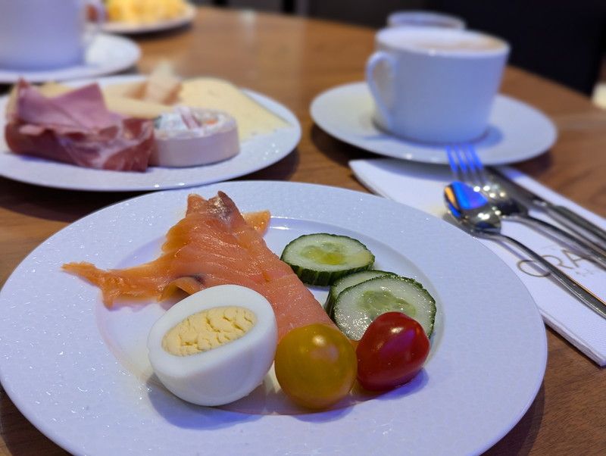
Depth-wise, the white ceramic cup seen at x=435, y=82 exceeds the hard boiled egg half seen at x=213, y=344 by 187 millimeters.
From the lens, the prosciutto slice seen at x=77, y=130 is about 508 millimeters away.
Seen from the camera, the white saucer seen at x=492, y=148 lies at a depth of 577 millimeters.
